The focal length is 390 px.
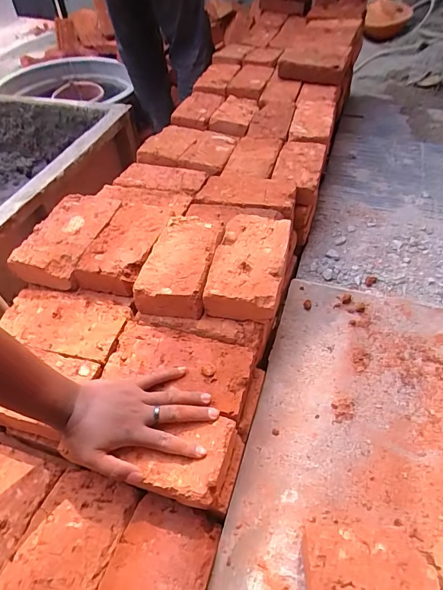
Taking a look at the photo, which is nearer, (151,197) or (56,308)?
(56,308)

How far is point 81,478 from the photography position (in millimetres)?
487

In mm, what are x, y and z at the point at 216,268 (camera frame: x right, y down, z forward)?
(-7, -39, 577)

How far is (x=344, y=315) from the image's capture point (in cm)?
67.3

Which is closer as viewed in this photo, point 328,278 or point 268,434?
point 268,434

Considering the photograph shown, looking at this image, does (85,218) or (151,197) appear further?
(151,197)

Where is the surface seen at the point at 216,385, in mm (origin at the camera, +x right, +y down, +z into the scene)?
(-6, 121, 512)

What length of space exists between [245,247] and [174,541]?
40.9 cm

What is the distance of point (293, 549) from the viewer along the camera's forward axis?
1.451 ft

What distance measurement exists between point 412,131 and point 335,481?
1.696 meters

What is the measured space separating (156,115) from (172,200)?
97.7cm

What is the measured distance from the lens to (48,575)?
1.350 ft

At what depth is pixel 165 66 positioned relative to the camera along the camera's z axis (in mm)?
1327

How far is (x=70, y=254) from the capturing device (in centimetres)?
61.2

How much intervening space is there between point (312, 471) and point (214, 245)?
35.8cm

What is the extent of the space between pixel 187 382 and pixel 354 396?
25.3cm

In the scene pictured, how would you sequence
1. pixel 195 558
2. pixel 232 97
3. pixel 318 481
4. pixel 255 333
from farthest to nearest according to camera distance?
1. pixel 232 97
2. pixel 255 333
3. pixel 318 481
4. pixel 195 558

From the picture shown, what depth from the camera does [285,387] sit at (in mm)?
586

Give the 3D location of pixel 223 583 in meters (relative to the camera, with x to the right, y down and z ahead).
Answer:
(0.003, 0.328, 0.426)

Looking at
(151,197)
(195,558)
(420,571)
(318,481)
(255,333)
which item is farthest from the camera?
(151,197)

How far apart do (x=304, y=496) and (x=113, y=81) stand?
174.1 centimetres

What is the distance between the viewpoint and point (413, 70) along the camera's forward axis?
2.296m

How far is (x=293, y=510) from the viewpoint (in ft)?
1.546
